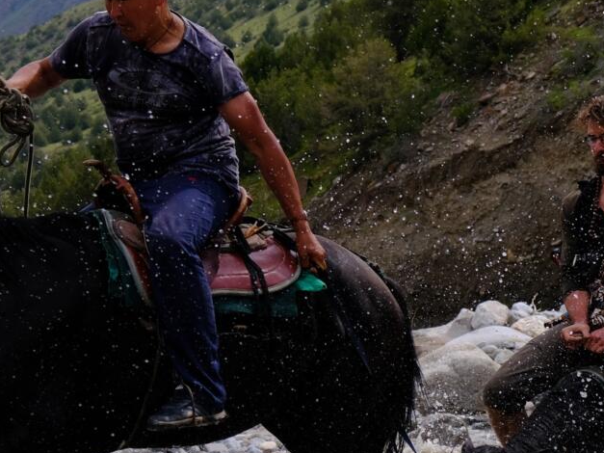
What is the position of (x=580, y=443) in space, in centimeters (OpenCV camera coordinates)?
(139, 109, 553)

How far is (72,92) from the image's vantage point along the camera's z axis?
62.2 meters

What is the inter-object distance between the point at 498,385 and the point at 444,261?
1374 centimetres

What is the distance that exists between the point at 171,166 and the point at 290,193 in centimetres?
58

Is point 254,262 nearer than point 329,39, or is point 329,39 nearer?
point 254,262

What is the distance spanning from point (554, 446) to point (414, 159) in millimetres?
16493

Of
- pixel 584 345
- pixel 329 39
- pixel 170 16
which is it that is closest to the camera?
pixel 170 16

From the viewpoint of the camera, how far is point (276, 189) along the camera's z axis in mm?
5103

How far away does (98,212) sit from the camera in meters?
4.82

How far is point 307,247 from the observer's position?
17.1ft

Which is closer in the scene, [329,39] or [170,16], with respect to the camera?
[170,16]

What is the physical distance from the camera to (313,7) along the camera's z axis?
58901 millimetres

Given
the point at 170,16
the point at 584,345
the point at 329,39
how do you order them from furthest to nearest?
the point at 329,39 → the point at 584,345 → the point at 170,16

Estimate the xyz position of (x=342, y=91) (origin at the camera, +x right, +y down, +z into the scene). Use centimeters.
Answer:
(83, -286, 2346)

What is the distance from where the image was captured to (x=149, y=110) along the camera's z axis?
4900mm

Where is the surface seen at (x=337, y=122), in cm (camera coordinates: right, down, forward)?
(74, -220, 2352)

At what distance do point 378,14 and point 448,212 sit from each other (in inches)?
341

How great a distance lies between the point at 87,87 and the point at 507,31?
46.4m

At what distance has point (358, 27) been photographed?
27718 mm

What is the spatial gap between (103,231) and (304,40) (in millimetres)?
25345

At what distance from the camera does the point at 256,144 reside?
16.3ft

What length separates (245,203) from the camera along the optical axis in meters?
5.21
